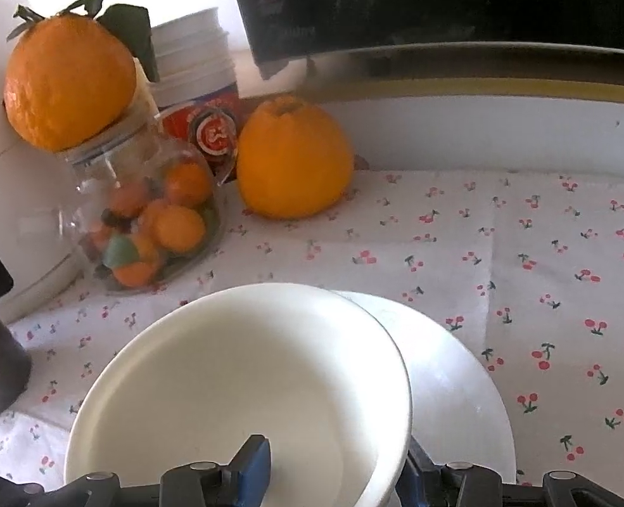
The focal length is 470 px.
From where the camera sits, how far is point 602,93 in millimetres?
333

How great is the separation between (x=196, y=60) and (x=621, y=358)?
0.387m

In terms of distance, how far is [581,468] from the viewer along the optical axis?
0.173 meters

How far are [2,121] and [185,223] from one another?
0.617 ft

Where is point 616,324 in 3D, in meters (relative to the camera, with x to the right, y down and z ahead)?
(0.178, 0.035, 0.234)

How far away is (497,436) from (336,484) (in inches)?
2.36

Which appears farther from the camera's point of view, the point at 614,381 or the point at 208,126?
the point at 208,126

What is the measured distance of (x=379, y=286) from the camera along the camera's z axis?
30.5 centimetres

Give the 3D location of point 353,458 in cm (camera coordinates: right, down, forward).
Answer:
(1.2, 6.1, 13.1)

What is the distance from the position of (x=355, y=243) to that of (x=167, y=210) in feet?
0.481

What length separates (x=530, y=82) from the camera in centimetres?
35.5

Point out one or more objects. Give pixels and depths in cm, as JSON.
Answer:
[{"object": "plate", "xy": [463, 402], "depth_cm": 16.7}, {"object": "inner bowl", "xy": [229, 376], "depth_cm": 15.9}]

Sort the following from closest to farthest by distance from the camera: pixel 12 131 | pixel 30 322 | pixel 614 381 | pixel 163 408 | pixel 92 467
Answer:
pixel 92 467
pixel 163 408
pixel 614 381
pixel 12 131
pixel 30 322

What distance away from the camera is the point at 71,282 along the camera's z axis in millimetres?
409

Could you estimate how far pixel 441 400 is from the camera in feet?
0.571

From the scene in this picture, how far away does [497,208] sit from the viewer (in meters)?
0.346

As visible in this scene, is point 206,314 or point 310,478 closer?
point 310,478

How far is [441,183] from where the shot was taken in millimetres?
394
